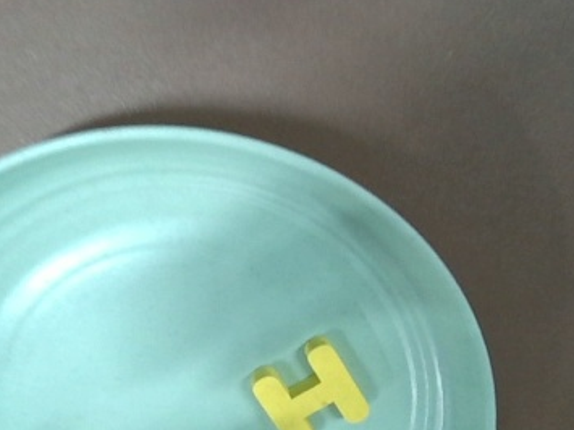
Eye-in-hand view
Q: What's the range from the camera to point (x=510, y=20)? (Unit: cm)
A: 18.7 cm
Q: Point (x=298, y=131) is how far from the camera? (Unit: cm)
A: 19.3 cm
Q: Estimate depth: point (x=414, y=44). (Unit: cm)
A: 18.8 cm
Q: If I'm looking through this camera, how far away is point (x=308, y=283)? (Unit: cm)
A: 19.9 cm
